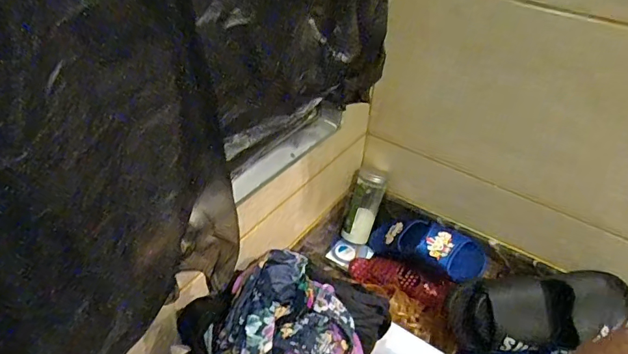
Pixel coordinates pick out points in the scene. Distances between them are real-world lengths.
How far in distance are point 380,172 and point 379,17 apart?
432 mm

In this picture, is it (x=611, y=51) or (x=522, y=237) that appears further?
(x=522, y=237)

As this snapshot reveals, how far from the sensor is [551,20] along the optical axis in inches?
24.27

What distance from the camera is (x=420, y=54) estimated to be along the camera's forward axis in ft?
2.481

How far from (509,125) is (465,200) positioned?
6.50 inches

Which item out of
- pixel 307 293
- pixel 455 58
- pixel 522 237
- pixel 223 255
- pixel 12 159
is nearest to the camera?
pixel 12 159

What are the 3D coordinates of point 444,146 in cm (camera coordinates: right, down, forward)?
(24.2, -5.6, 81.5)

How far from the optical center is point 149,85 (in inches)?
14.51

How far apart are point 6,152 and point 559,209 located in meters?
0.777

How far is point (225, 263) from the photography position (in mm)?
477

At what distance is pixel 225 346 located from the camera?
0.514 meters

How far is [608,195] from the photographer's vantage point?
2.307ft

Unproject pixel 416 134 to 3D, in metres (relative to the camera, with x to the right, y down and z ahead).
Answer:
(0.193, -0.080, 0.830)

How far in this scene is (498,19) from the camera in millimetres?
651

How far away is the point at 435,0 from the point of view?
68.4cm

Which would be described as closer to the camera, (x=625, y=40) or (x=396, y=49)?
(x=625, y=40)

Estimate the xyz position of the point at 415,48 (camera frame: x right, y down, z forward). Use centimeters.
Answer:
(17.4, -22.1, 75.5)

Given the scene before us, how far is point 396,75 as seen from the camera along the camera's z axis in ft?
2.600

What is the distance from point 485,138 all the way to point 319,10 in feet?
1.372

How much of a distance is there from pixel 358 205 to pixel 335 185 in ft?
0.213

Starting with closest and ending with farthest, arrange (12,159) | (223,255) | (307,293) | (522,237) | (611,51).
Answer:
(12,159) → (223,255) → (307,293) → (611,51) → (522,237)

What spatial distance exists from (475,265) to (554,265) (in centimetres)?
16.1

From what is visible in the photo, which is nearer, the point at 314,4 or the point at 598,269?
the point at 314,4
